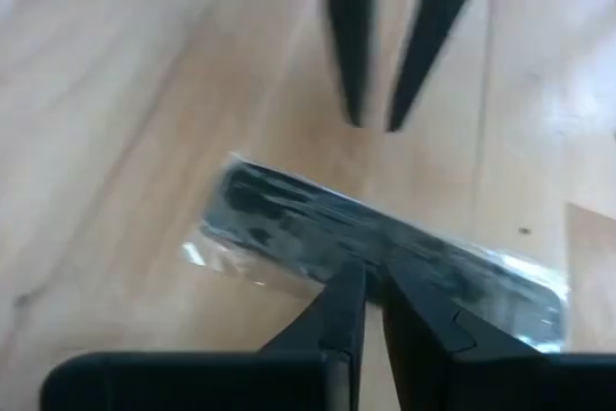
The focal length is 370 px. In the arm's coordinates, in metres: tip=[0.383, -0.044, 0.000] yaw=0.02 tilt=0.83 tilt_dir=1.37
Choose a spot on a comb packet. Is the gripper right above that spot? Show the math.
Comb packet: at (317, 257)
Going straight down, the gripper lands at: (365, 283)
Offset right in the image ≈ -0.017 m
Offset up in the image ≈ 0.007 m
Image right, in the arm's axes = (cos(yaw), sin(yaw)) = (cos(0.02), sin(0.02)) = (1.000, 0.020)
Image up, in the arm's axes = (-sin(yaw), cos(yaw)) = (-0.020, 1.000)
Move = offset right × image right + offset up × image up = -0.017 × (1.000, 0.020) + 0.007 × (-0.020, 1.000) = (-0.017, 0.007) m
Target = tip + move = (0.383, -0.044) + (-0.017, 0.007) = (0.366, -0.037) m
Distance to move = √((-0.017)² + 0.007²) = 0.018 m
Lined up (within 0.02 m)? 0.018 < 0.02, so yes
